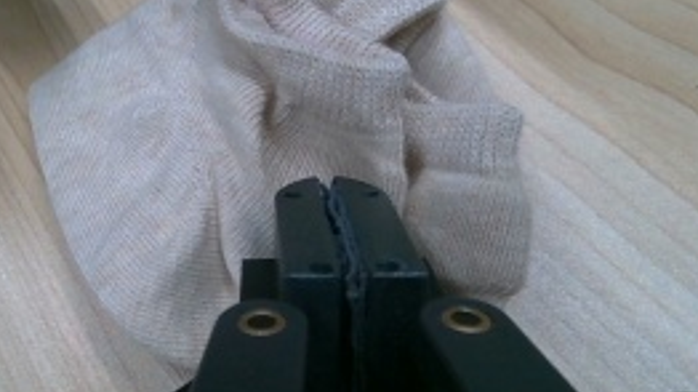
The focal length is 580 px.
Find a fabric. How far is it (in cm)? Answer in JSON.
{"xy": [286, 73], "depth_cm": 9.4}
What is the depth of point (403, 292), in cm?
6.8
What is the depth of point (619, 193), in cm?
11.9
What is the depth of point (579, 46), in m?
0.135
